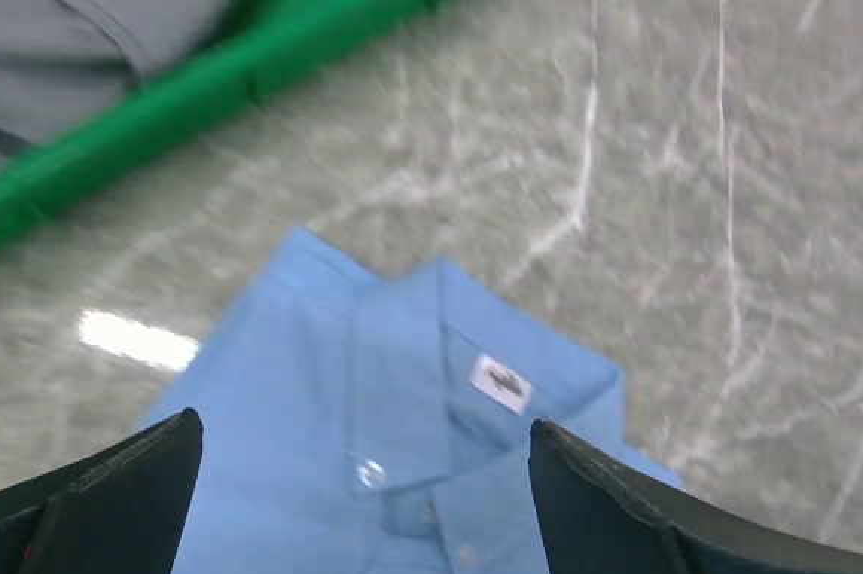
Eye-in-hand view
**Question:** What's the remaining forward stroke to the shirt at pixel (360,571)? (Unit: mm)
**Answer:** 26 mm

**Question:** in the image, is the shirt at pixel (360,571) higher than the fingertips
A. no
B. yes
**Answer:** A

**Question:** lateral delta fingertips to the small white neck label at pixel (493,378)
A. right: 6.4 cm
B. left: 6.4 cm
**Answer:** A

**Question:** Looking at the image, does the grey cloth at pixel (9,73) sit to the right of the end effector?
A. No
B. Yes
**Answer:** A

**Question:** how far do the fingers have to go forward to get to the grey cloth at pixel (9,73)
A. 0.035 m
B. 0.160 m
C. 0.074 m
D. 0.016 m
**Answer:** B

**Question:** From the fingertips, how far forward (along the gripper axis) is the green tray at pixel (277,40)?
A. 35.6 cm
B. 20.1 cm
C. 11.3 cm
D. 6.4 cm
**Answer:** B

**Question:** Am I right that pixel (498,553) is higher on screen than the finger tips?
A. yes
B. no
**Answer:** B

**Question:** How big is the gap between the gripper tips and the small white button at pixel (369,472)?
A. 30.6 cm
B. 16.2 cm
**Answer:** B

